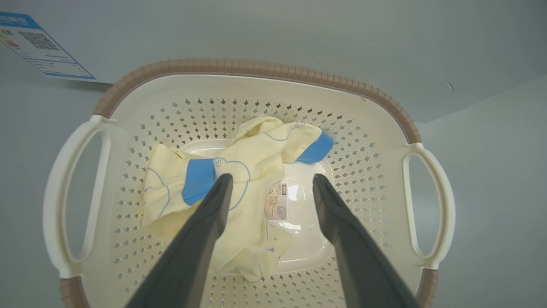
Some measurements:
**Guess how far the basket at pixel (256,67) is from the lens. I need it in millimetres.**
188 millimetres or so.

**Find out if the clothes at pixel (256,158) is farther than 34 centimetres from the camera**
no

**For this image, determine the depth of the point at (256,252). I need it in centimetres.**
Approximately 22.9 centimetres.

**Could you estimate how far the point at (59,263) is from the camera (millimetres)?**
It's roughly 125 millimetres from the lens.

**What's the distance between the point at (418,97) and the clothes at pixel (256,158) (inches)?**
They're about 9.6 inches apart.

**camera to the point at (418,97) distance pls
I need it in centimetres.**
I'd say 28.9 centimetres.

